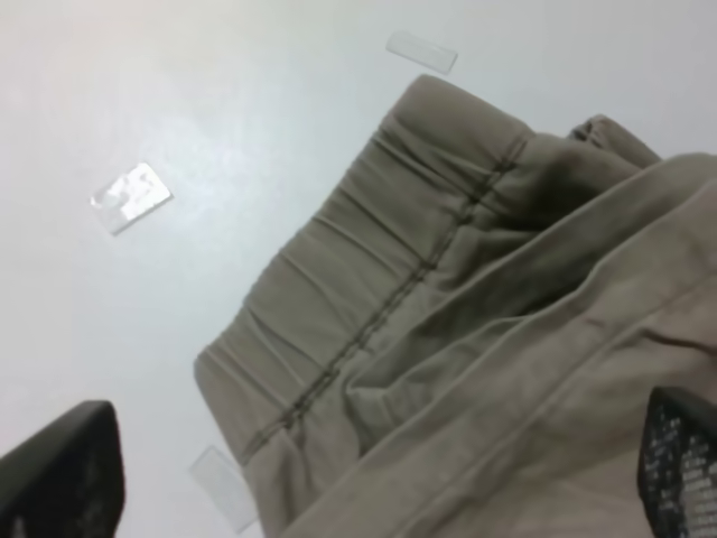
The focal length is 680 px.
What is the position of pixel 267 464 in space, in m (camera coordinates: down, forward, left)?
(0.059, 0.206, 0.028)

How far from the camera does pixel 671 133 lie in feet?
0.834

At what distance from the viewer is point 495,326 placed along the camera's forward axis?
200mm

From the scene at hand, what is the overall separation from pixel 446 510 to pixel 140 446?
0.355 ft

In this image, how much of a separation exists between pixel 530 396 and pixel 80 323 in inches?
6.42

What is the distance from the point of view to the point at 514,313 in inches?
8.07

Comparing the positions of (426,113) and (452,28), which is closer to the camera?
(426,113)

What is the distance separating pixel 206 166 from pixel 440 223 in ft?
0.324

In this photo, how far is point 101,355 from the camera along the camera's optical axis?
243mm

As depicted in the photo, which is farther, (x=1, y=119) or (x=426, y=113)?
(x=1, y=119)

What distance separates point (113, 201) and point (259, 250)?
0.214 ft

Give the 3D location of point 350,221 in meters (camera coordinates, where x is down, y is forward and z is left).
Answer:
(-0.016, 0.222, 0.004)

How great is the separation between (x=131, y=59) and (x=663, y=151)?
0.686 ft

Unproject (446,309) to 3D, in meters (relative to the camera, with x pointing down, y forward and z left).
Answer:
(0.012, 0.204, -0.026)

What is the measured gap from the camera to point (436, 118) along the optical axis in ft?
0.693

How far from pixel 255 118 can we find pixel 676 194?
15.1 cm

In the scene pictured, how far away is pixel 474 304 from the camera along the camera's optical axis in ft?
0.673

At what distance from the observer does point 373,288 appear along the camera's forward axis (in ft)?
0.722

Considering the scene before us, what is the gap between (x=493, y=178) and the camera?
21.4 centimetres

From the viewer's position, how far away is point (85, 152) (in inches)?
10.56
